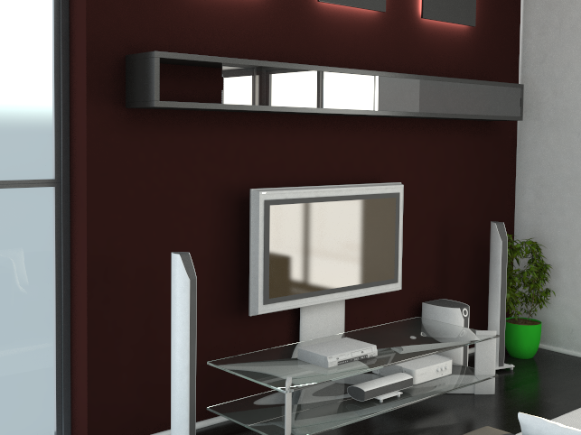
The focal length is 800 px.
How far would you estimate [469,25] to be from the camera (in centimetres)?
654

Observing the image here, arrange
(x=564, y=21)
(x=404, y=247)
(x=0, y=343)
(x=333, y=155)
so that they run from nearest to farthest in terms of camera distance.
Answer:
1. (x=0, y=343)
2. (x=333, y=155)
3. (x=404, y=247)
4. (x=564, y=21)

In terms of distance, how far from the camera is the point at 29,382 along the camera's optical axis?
451cm

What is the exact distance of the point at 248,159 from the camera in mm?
5163

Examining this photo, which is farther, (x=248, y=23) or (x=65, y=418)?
(x=248, y=23)

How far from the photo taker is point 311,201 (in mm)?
5302

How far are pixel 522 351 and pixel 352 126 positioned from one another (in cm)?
248

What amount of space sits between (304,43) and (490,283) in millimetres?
2503

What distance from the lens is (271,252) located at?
16.7 ft

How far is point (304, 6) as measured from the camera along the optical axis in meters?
5.38

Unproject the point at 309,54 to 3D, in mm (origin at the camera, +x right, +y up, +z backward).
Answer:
(129, 1116, -5447)

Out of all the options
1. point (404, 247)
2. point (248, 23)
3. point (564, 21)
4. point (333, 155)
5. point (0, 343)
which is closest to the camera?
point (0, 343)

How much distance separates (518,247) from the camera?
262 inches

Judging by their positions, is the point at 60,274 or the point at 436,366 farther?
the point at 436,366

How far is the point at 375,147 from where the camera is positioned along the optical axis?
597 centimetres

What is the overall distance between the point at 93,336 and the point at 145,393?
52 cm

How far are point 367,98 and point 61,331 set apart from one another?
98.3 inches

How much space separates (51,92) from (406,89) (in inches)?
98.6

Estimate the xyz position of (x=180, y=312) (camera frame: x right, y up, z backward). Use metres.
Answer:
(-0.62, -0.53, -4.48)

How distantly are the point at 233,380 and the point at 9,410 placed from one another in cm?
143

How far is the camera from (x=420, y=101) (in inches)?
229

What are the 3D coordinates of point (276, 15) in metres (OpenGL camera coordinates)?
(-0.10, 1.33, -5.22)
